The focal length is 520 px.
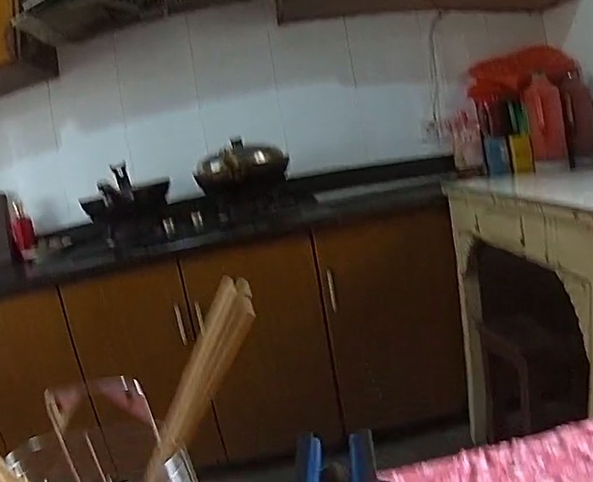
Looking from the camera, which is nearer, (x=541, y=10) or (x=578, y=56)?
(x=578, y=56)

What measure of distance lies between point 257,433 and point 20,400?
0.779 m

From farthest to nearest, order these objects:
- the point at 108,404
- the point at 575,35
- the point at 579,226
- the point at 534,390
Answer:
1. the point at 575,35
2. the point at 534,390
3. the point at 579,226
4. the point at 108,404

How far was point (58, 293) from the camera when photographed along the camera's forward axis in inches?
55.69

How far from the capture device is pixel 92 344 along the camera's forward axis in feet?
4.728

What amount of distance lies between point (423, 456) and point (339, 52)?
1.492m

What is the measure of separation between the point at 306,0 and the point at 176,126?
671 millimetres

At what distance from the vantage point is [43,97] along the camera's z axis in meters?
1.880

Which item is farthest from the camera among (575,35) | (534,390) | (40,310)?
(575,35)

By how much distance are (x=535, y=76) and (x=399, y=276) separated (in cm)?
89.7

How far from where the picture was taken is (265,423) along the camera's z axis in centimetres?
152.2

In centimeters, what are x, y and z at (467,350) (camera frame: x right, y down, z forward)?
(50.2, 31.6, 145.4)

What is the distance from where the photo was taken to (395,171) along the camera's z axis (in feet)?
6.549

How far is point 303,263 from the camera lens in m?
1.457

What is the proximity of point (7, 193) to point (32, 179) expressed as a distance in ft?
0.436

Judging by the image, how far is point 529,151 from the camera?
176.4 cm

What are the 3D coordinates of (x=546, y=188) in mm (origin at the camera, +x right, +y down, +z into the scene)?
(506, -120, 980)

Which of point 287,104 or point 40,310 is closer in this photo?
point 40,310

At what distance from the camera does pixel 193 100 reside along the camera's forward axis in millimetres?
1929

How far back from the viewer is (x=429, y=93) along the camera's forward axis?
1.988 m

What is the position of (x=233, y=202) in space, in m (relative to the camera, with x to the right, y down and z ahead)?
(-0.204, -0.128, 1.695)

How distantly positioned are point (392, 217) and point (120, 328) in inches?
33.06

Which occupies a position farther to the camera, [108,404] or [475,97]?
[475,97]
